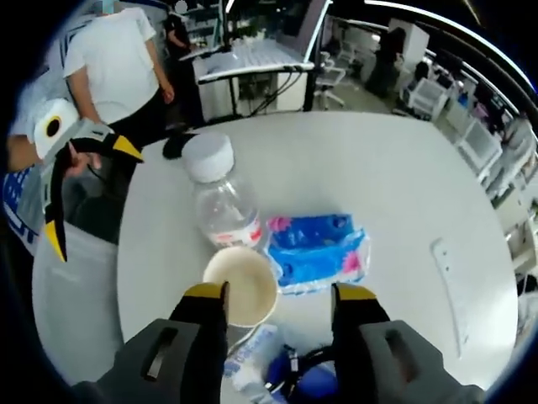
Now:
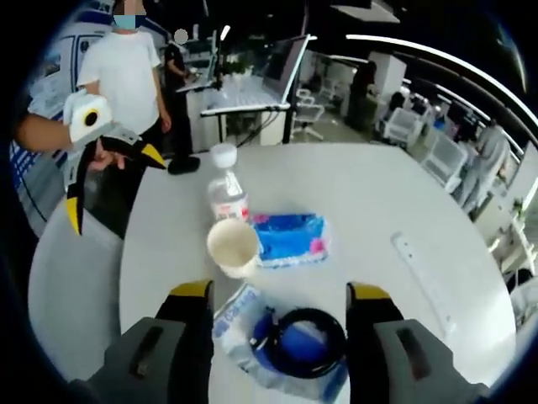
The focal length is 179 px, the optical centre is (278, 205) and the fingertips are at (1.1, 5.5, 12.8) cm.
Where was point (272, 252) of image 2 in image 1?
[295, 274]
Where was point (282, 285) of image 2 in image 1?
[306, 316]
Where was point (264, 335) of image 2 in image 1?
[280, 378]
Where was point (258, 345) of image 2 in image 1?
[273, 389]
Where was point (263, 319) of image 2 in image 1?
[280, 357]
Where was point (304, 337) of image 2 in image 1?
[325, 377]
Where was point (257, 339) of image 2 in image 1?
[272, 383]
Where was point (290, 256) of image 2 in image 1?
[317, 279]
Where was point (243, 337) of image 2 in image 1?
[257, 375]
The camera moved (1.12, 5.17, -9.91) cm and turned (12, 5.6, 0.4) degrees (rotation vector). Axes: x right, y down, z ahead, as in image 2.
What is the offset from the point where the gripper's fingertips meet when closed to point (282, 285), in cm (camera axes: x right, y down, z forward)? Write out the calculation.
In image 1: (306, 316)
Lens distortion: too large to triangulate
Depth ≈ 25.9 cm
Right of the camera ≈ 0.7 cm
Down from the camera ≈ 12.6 cm
Offset = (right, down, depth) - fingertips = (0.7, 12.6, 25.9) - (1.1, 5.5, 12.8) = (-0.4, 7.1, 13.1) cm
Between the fingers? no
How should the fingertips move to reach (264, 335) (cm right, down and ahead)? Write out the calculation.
In image 1: (280, 378)
Lens distortion: too large to triangulate
Depth ≈ 18.5 cm
Right of the camera ≈ -1.8 cm
Down from the camera ≈ 16.8 cm
Offset = (right, down, depth) - fingertips = (-1.8, 16.8, 18.5) - (1.1, 5.5, 12.8) = (-2.9, 11.3, 5.7) cm
Between the fingers? no
